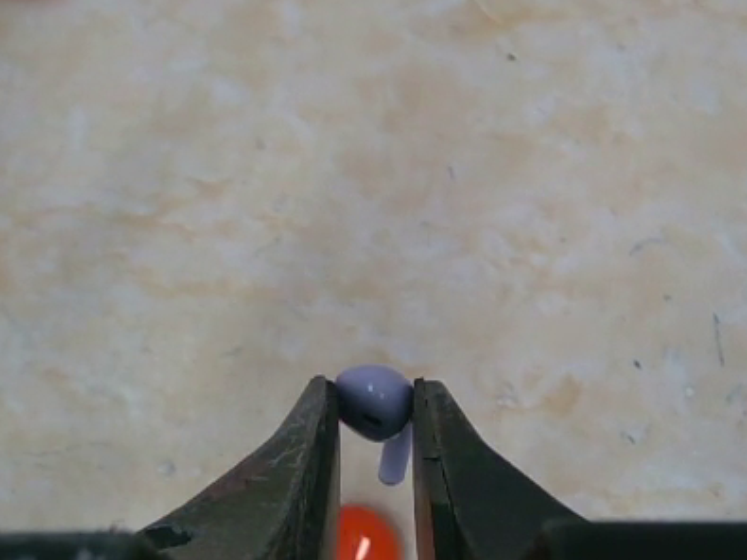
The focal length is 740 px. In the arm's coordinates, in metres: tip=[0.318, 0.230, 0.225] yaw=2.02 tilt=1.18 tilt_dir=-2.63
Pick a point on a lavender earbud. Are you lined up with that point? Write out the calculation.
Lavender earbud: pixel (373, 392)
Spot straight below the gripper: (386, 394)
Gap right in the image ≈ -0.002 m
Gap up in the image ≈ -0.001 m
Image right, in the arm's axes = (cos(yaw), sin(yaw)) = (cos(2.02), sin(2.02)) = (-0.434, 0.901)
Image up, in the arm's axes = (-sin(yaw), cos(yaw)) = (-0.901, -0.434)
Move = gap right · image right + gap up · image up = -0.002 · (-0.434, 0.901) + (-0.001) · (-0.901, -0.434) = (0.002, -0.001) m
Goal = tip + move = (0.318, 0.230) + (0.002, -0.001) = (0.320, 0.229) m
Length of the move = √(0.002² + (-0.001)²) = 0.002 m
Lined up (within 0.02 m)? 0.002 < 0.02, so yes
